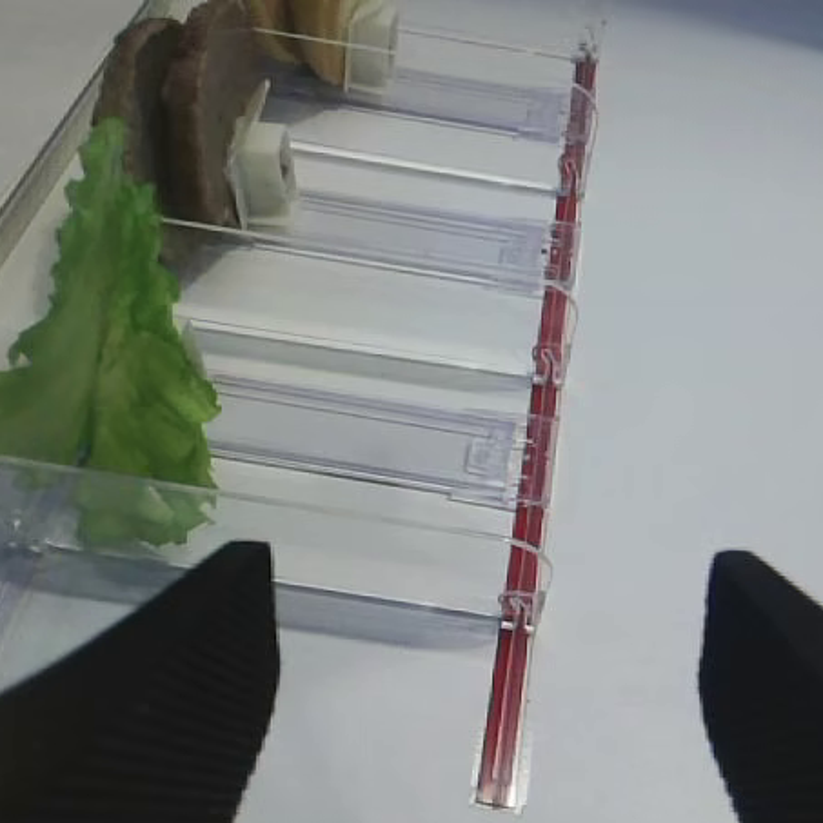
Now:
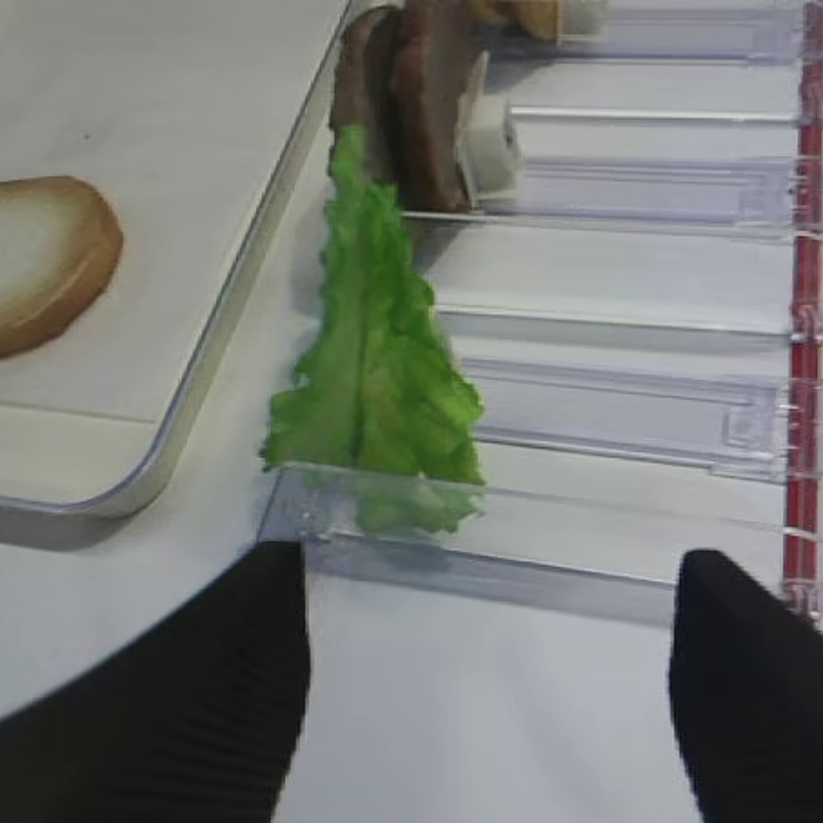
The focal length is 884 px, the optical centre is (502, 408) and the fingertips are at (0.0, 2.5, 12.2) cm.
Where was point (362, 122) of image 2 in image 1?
[126, 122]
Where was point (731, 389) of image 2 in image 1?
[475, 422]
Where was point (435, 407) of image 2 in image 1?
[170, 407]
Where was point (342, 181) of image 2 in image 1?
[91, 164]
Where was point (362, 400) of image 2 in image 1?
[94, 401]
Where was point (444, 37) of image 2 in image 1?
[225, 60]
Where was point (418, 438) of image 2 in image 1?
[151, 442]
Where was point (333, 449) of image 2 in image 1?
[55, 449]
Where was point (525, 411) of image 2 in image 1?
[275, 430]
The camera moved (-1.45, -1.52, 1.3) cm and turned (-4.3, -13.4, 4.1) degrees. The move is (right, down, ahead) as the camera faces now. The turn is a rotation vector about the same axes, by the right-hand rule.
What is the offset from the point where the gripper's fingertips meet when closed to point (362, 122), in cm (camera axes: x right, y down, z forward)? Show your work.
Match in image 1: (126, 122)
Lens distortion: small, but there's too little parallax to triangulate reliably
Depth ≈ 30.8 cm
Right of the camera = (x − centre x) × depth ÷ focal length = (362 − 502) × 30.8 ÷ 884 = -4.9 cm
Down from the camera = (y − centre y) × depth ÷ focal length = (122 − 408) × 30.8 ÷ 884 = -10.0 cm
Offset = (right, down, depth) − fingertips = (-4.9, -10.0, 30.8) − (0.0, 2.5, 12.2) = (-4.9, -12.5, 18.6) cm
Between the fingers? no
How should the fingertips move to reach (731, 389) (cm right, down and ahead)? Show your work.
Match in image 1: (475, 422)
Lens distortion: small
Without the rotation = (475, 422) rotated by (4.3, 13.4, -4.1) degrees = (683, 349)
Parallax in x = 683 − 731 = -48 px
Pixels from centre = 683 − 502 = 181 px
Depth = (focal length × move right − pixels from centre × move ahead) ÷ parallax = (884 × (-1.45) − 181 × 1.3) ÷ (-48) = (-1281.8 − 235.3) ÷ (-48) = -1517.1 ÷ (-48) = 31.6 cm
Right of the camera = (x − centre x) × depth ÷ focal length = (731 − 502) × 31.6 ÷ 884 = 8.2 cm
Down from the camera = (y − centre y) × depth ÷ focal length = (389 − 408) × 31.6 ÷ 884 = -0.7 cm
Offset = (right, down, depth) − fingertips = (8.2, -0.7, 31.6) − (0.0, 2.5, 12.2) = (8.2, -3.2, 19.4) cm
Between the fingers? no
